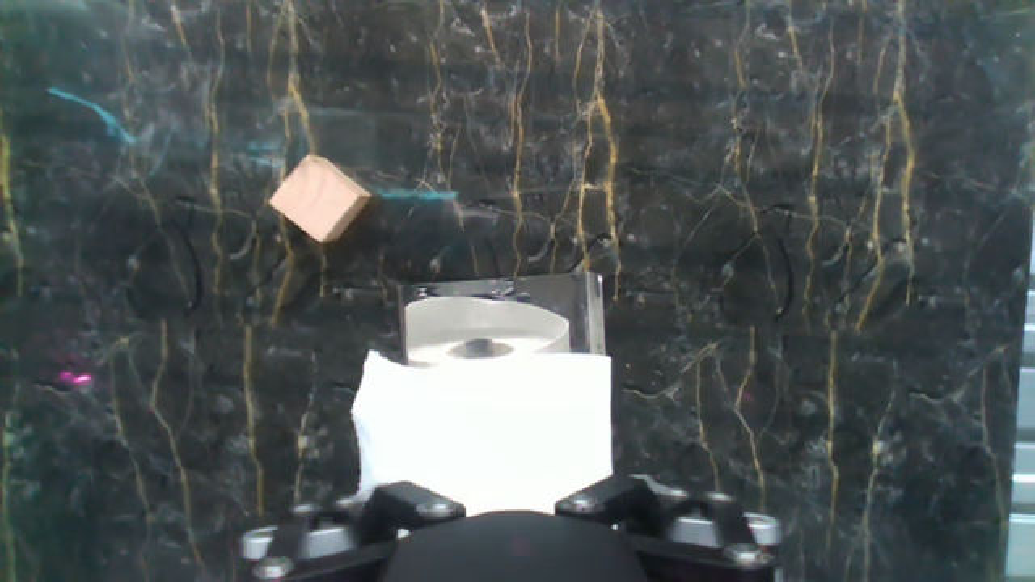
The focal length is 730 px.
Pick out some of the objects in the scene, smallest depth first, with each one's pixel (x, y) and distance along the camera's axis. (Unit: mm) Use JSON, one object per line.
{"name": "wooden block", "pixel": [321, 199], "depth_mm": 324}
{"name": "metal toilet paper holder", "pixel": [578, 298], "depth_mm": 358}
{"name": "white toilet paper roll", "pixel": [439, 330], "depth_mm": 360}

